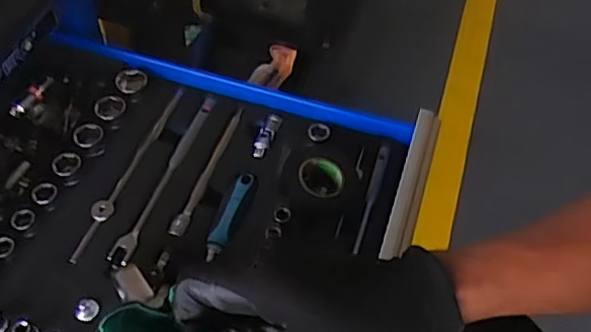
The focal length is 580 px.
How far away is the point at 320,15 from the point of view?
1574 millimetres

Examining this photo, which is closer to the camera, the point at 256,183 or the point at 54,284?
the point at 54,284

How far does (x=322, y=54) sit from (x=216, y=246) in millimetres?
1282

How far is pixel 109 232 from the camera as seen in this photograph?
0.462 m

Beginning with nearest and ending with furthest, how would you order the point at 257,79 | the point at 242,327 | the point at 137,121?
1. the point at 242,327
2. the point at 137,121
3. the point at 257,79

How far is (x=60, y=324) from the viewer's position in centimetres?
42.3

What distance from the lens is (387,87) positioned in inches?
69.59

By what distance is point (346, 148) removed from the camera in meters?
0.508

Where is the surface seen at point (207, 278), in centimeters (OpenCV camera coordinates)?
(-4.9, 6.4, 32.9)

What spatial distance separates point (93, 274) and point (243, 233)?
118mm

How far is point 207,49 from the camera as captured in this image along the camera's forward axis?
1501mm

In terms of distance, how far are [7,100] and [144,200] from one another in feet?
0.564

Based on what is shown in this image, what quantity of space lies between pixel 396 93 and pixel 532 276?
1491 mm

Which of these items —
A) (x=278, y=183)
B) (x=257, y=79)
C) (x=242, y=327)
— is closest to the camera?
(x=242, y=327)

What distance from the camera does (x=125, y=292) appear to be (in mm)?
407

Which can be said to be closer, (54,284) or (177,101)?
(54,284)

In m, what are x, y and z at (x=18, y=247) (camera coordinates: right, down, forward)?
(-0.213, 0.063, 0.449)

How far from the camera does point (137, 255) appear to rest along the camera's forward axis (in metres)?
0.454

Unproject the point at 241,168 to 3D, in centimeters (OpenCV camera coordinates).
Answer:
(-4.7, 0.2, 50.9)

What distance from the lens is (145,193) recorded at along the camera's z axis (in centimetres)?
48.2

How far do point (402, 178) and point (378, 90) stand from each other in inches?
50.40

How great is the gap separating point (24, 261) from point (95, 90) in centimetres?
18.8

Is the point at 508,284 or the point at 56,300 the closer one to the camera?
the point at 508,284
